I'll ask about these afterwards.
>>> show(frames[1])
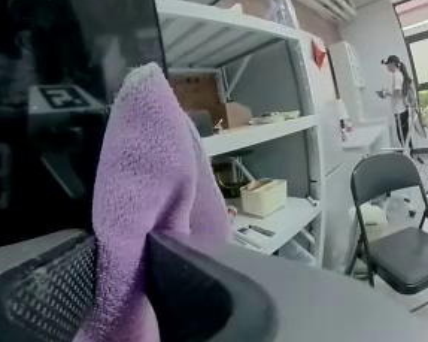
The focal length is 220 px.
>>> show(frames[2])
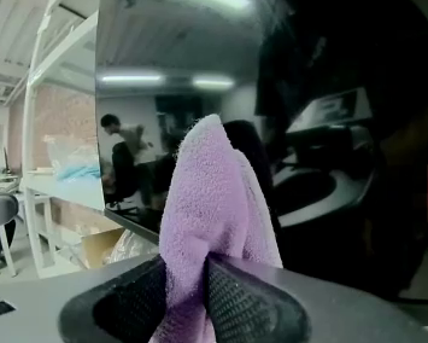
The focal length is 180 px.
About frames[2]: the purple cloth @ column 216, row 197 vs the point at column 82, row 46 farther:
point at column 82, row 46
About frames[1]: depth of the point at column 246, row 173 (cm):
157.5
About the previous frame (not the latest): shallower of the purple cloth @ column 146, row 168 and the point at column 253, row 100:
purple cloth @ column 146, row 168
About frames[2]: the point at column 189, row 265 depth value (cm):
9.9
